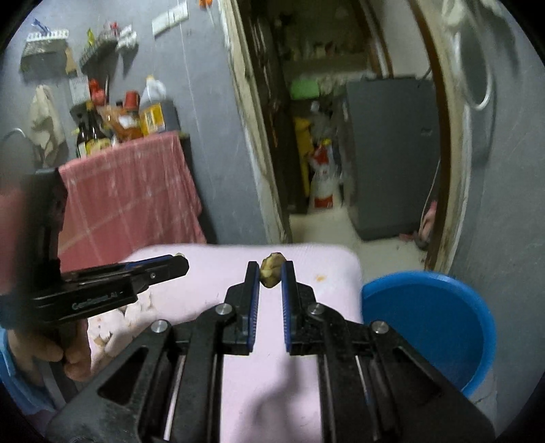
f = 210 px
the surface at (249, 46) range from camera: 54.9 centimetres
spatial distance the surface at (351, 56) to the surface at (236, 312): 205.0 centimetres
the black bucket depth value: can't see any black bucket
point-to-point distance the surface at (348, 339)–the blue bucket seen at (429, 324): 40.6 centimetres
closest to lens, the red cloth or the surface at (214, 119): the red cloth
